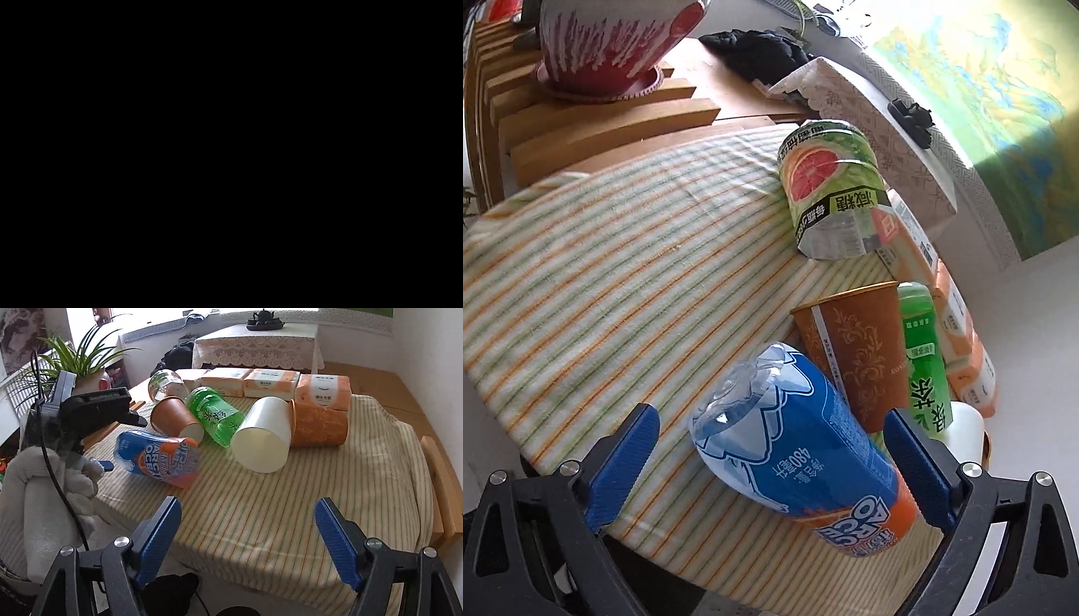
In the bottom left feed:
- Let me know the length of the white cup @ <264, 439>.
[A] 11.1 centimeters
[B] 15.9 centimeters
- A
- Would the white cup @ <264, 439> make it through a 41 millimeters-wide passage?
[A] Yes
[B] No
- B
